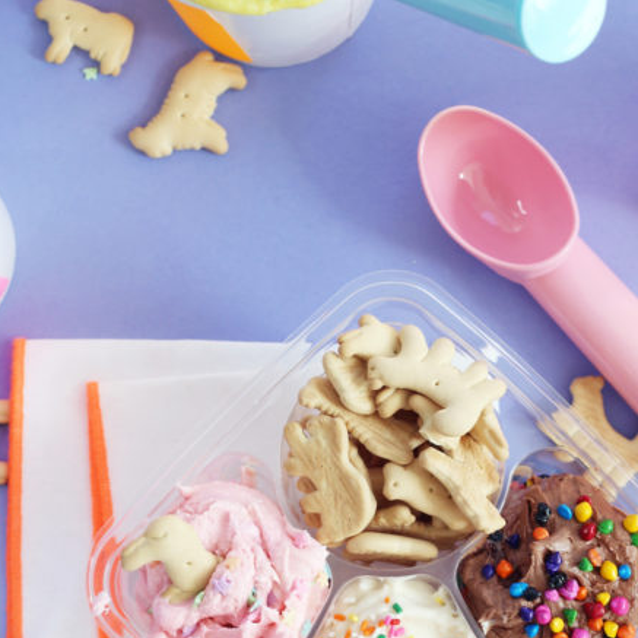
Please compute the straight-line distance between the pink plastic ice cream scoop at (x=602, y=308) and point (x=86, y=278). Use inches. Approx. 7.4 inches.
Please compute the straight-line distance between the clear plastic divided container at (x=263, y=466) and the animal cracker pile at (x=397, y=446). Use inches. Approx. 2.4 inches.
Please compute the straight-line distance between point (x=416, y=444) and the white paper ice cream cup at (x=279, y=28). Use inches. Approx. 6.0 inches.
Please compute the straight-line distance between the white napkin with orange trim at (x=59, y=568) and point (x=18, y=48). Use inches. Approx. 7.5 inches.
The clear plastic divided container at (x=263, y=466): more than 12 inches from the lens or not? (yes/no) Yes.
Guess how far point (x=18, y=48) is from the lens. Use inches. Approx. 25.5 inches.
